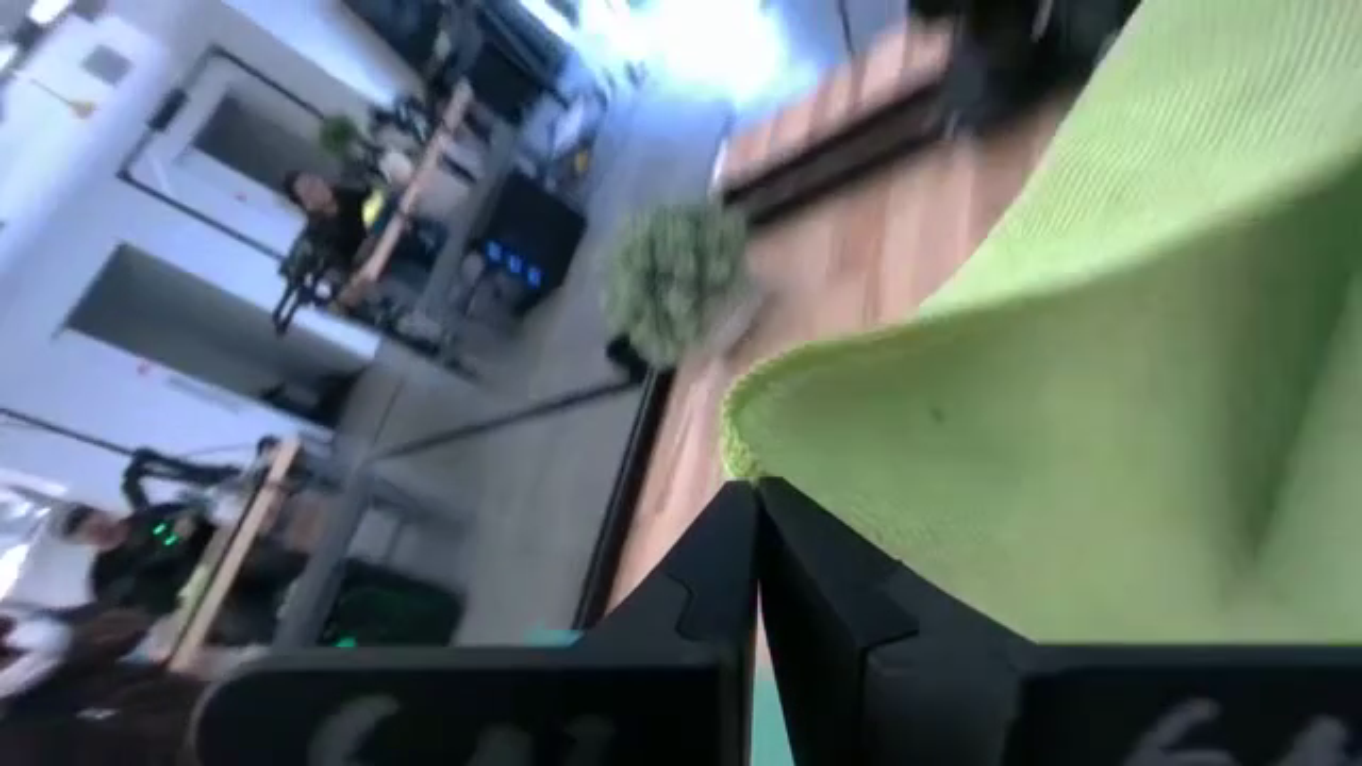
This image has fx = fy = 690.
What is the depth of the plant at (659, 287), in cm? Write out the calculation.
Physical span ~ 13.4 cm
Edges: (621, 330), (731, 211)
Span in pixels = sqrt((731 - 621)**2 + (330 - 211)**2) = 162 px
Distance = focal length * physical span / span in pixels = 690 * 13.4 / 162 = 57.1 cm
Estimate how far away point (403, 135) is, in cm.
365.6
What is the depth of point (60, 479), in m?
3.130
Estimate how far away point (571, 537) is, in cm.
233.9
